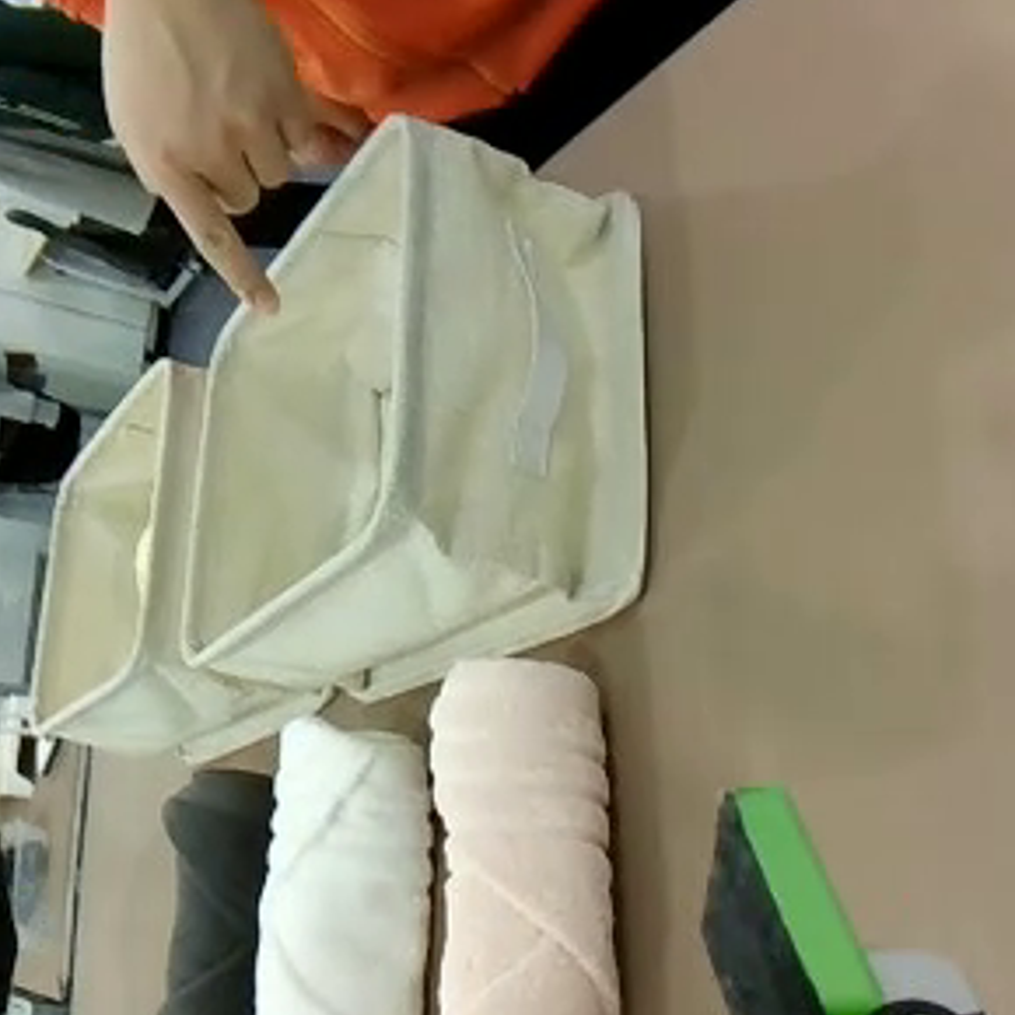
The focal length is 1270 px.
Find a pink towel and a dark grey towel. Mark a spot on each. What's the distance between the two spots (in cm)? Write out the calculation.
Pink towel: at (523, 789), depth ≈ 51.2 cm
Dark grey towel: at (218, 813), depth ≈ 77.7 cm
Offset in the image plane ≈ 17.8 cm
Depth offset = 77.7 - 51.2 = 26.5 cm
Total distance = √(offset in the image plane² + depth offset²) = √(17.8² + 26.5²) = 31.9 cm
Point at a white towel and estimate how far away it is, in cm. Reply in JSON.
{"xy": [351, 838], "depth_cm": 62.9}
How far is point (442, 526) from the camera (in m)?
0.51
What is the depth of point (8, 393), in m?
3.12
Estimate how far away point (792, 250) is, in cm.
50.8
